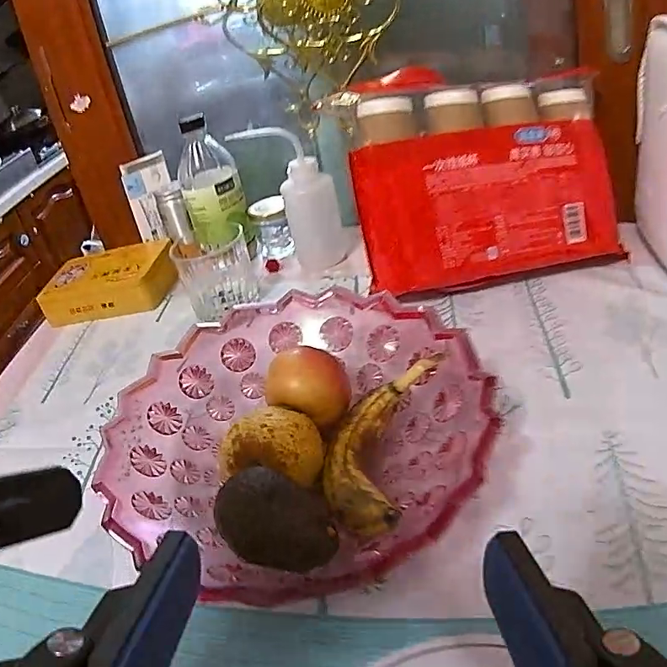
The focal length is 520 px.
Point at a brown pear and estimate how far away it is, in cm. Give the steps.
Pixel: (270, 447)
Edges: (222, 439), (326, 449)
Apparent size = sqrt((326 - 222)^2 + (449 - 439)^2) = 104 px
Real size: about 7.0 cm
Distance from the camera = focal length * real size / apparent size = 520 * 7.0 / 104 = 35.0 cm
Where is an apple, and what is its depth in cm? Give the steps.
Pixel: (308, 384)
Edges: (269, 364), (349, 404)
Apparent size = sqrt((349 - 269)^2 + (404 - 364)^2) = 89 px
Real size: about 6.5 cm
Distance from the camera = focal length * real size / apparent size = 520 * 6.5 / 89 = 38.0 cm
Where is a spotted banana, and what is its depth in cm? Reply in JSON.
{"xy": [347, 465], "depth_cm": 33.3}
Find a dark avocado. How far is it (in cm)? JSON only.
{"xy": [274, 519], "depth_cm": 27.4}
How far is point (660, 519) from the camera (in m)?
0.302
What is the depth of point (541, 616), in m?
0.081
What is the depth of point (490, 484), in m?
0.351
